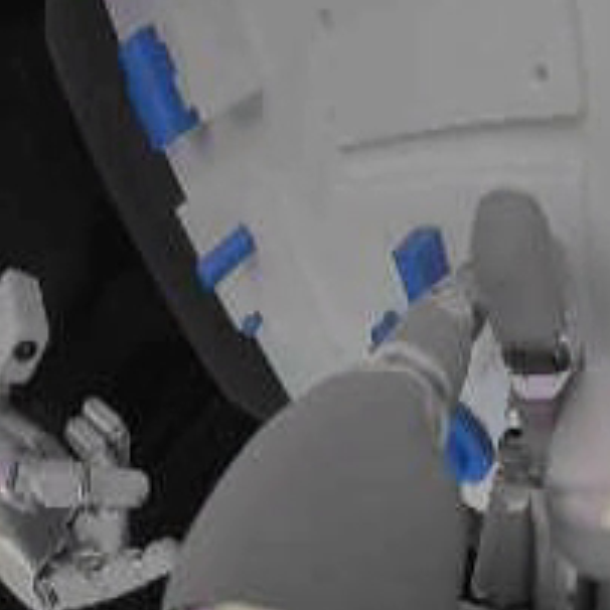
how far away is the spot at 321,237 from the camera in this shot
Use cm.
22.9

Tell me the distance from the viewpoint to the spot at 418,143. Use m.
0.148

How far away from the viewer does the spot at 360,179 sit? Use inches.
7.2

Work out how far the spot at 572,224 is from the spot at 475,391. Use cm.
10.4

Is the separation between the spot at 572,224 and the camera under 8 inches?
Yes

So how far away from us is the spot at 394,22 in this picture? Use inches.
4.8

